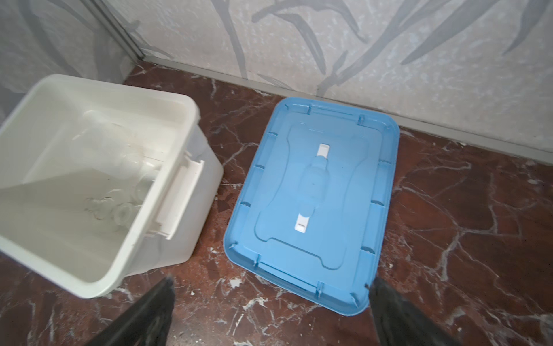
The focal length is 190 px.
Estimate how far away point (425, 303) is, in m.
0.281
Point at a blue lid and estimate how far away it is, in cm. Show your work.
Position in the image: (304, 234)
Edges: (291, 291), (335, 104)
Size in pixels = √((335 - 291)² + (291 - 104)²) = 192 px
Real size ≈ 33.9 cm
Distance from the camera = focal length × real size / size in pixels = 190 × 33.9 / 192 = 33.5 cm
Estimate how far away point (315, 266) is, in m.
0.316
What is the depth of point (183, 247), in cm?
32.2
